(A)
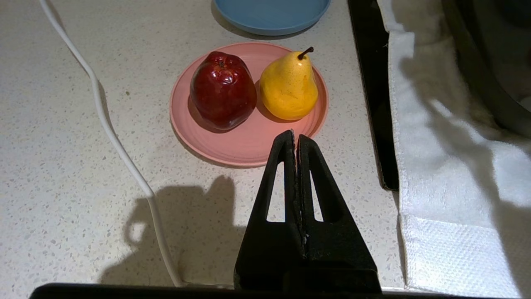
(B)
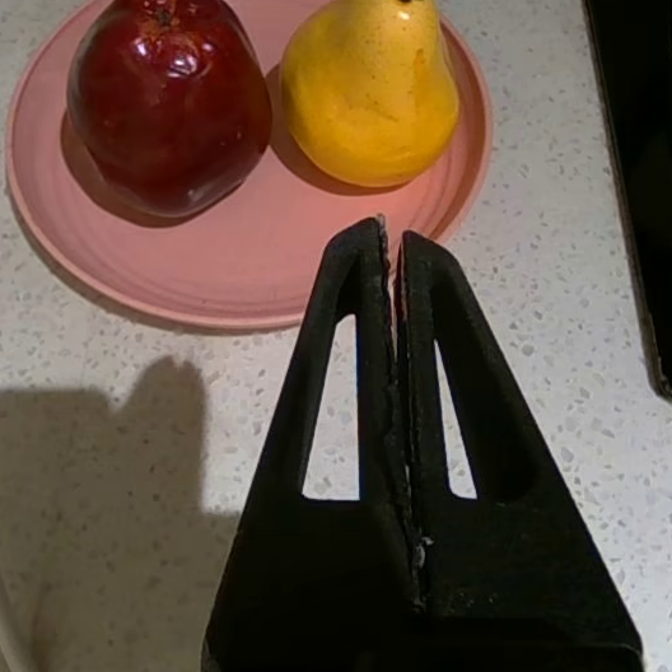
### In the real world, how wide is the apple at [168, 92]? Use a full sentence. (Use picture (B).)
The real width of the apple at [168, 92] is roughly 0.072 m.

